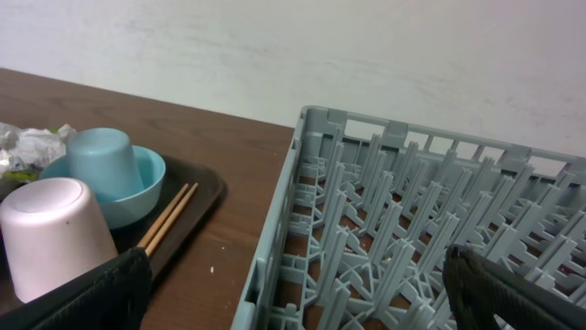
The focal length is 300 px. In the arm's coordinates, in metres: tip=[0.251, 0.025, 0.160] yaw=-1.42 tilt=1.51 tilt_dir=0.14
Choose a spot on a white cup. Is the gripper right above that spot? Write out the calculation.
White cup: pixel (56, 233)
Spot straight below the gripper: below the image
Error right in the image ≈ -0.156 m
Error up in the image ≈ 0.091 m
Image right, in the arm's axes = (cos(yaw), sin(yaw)) = (cos(-1.42), sin(-1.42)) = (0.150, -0.989)
Image up, in the arm's axes = (-sin(yaw), cos(yaw)) = (0.989, 0.150)
Move = error right × image right + error up × image up = -0.156 × (0.150, -0.989) + 0.091 × (0.989, 0.150) = (0.067, 0.168) m
New position = tip + move = (0.251, 0.025) + (0.067, 0.168) = (0.318, 0.193) m
Length of the move = √(0.067² + 0.168²) = 0.181 m
Lined up (within 0.02 m)? 0.181 ≥ 0.02, so no
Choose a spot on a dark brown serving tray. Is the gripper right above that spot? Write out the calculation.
Dark brown serving tray: pixel (184, 173)
Spot straight below the gripper: below the image
Error right in the image ≈ -0.131 m
Error up in the image ≈ 0.286 m
Image right, in the arm's axes = (cos(yaw), sin(yaw)) = (cos(-1.42), sin(-1.42)) = (0.150, -0.989)
Image up, in the arm's axes = (-sin(yaw), cos(yaw)) = (0.989, 0.150)
Move = error right × image right + error up × image up = -0.131 × (0.150, -0.989) + 0.286 × (0.989, 0.150) = (0.263, 0.172) m
New position = tip + move = (0.251, 0.025) + (0.263, 0.172) = (0.514, 0.197) m
Length of the move = √(0.263² + 0.172²) = 0.314 m
Lined up (within 0.02 m)? 0.314 ≥ 0.02, so no
